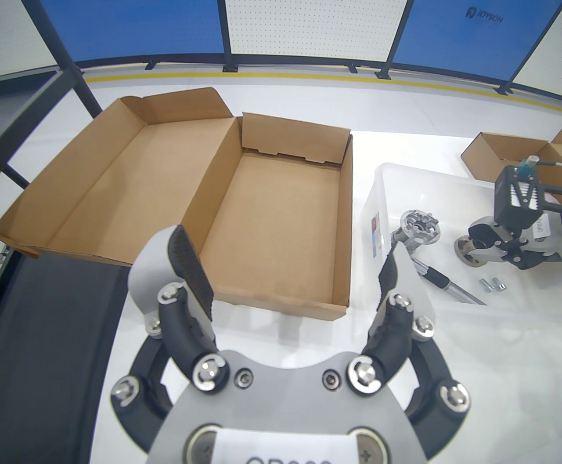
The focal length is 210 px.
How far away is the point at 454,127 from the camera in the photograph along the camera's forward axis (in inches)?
58.47

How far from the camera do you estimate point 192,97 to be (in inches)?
13.98

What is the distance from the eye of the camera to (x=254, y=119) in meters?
0.37

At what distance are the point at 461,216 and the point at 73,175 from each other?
64.6 cm

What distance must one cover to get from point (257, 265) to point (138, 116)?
38.3cm

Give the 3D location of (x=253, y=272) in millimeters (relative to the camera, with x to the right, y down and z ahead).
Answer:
(-38, 56, 303)

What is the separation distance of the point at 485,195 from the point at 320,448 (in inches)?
16.28

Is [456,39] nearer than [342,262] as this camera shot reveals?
No

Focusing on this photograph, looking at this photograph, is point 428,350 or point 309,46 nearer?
point 428,350

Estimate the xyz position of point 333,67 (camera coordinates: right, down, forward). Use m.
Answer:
(0.470, -1.452, 1.777)

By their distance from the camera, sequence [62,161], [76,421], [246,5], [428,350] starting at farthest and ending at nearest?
[246,5] → [62,161] → [76,421] → [428,350]

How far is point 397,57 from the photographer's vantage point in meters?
1.70

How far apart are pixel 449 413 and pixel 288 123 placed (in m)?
0.40

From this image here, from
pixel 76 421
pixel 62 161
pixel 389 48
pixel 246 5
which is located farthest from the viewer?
pixel 389 48

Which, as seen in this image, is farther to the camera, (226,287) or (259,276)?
(259,276)

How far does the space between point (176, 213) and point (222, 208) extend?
0.09 m

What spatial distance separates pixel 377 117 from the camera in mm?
1457

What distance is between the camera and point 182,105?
1.211 feet

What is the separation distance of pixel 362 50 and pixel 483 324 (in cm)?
214.7

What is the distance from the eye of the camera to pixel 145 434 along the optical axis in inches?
2.27

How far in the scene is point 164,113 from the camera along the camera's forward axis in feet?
1.27

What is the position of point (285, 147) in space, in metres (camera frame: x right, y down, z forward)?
(0.011, -0.163, 0.398)

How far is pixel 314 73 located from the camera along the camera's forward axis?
1.70 metres
